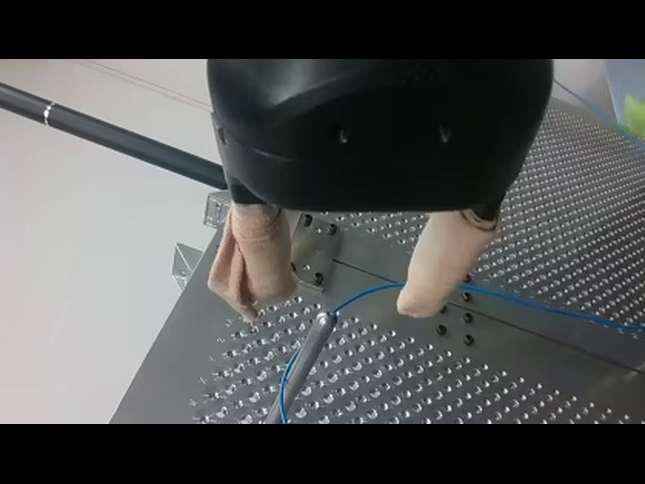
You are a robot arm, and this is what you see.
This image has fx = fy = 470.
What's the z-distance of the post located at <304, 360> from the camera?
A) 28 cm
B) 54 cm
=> A) 28 cm
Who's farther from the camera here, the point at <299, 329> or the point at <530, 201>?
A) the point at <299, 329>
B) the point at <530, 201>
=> B) the point at <530, 201>
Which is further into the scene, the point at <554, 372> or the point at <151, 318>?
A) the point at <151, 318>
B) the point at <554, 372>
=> A) the point at <151, 318>
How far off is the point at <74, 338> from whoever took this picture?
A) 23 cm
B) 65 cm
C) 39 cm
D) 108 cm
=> D) 108 cm
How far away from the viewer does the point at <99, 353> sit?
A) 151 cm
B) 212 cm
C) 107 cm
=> C) 107 cm
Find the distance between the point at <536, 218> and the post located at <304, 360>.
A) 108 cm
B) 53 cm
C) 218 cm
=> B) 53 cm
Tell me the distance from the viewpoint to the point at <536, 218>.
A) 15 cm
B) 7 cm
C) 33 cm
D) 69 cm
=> D) 69 cm
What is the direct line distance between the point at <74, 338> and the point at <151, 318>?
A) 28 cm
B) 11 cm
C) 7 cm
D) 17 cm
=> D) 17 cm
